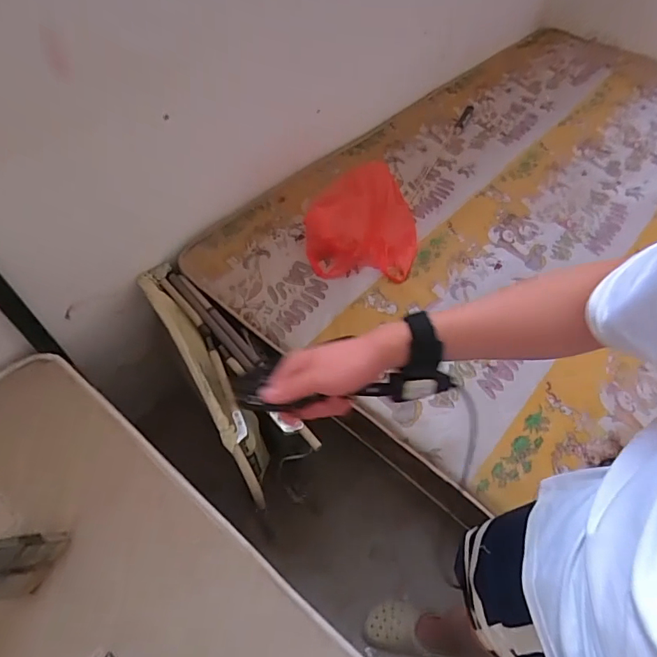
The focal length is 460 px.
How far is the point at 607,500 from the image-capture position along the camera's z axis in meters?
0.376

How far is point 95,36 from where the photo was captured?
1117mm

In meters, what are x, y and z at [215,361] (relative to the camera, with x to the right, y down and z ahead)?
(-0.242, 0.072, 1.006)

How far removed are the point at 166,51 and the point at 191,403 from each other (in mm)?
869

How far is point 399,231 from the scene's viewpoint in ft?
3.821

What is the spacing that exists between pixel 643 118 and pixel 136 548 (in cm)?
203.3

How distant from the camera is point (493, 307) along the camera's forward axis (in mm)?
441

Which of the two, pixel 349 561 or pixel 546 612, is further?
pixel 349 561

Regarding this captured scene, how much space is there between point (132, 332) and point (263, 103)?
2.301 ft

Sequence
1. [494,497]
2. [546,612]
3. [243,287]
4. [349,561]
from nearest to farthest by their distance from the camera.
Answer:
[546,612], [494,497], [243,287], [349,561]

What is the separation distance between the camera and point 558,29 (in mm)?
2042

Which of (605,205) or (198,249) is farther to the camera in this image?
(605,205)

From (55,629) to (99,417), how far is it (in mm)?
351

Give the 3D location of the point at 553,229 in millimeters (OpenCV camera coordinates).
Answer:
(628, -274, 1228)

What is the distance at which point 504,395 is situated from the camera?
3.051ft

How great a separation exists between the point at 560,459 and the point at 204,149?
136.1 cm

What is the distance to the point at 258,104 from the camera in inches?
49.59

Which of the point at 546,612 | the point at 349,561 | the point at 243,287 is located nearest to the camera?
the point at 546,612

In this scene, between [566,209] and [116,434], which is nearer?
[116,434]

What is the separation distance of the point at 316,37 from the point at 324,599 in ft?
4.299

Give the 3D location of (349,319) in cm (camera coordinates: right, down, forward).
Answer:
(4.9, -1.8, 101.9)

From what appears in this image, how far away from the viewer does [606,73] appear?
1.772 metres

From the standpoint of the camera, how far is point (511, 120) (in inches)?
62.38
